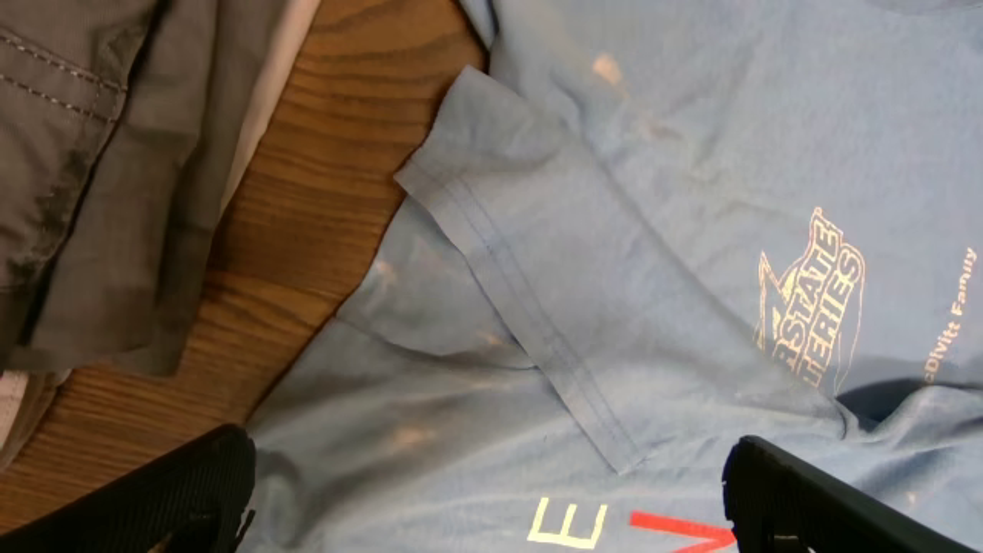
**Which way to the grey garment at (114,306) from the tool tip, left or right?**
left

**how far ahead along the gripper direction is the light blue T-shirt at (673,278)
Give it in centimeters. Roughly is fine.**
13

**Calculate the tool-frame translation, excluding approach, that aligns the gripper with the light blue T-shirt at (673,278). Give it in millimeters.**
79 to the right, 24 down

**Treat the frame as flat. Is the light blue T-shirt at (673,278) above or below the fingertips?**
above

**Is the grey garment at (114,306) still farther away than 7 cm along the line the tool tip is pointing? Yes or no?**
no

